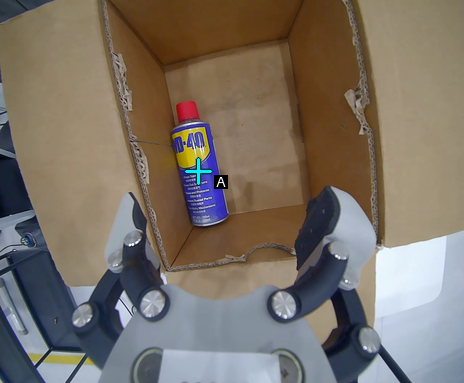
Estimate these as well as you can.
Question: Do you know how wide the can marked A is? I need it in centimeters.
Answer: I'd say 6.2 cm.

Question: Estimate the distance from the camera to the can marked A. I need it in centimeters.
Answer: The can marked A sits about 25.8 cm away.

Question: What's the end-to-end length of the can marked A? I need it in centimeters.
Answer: Probably 19.3 cm.

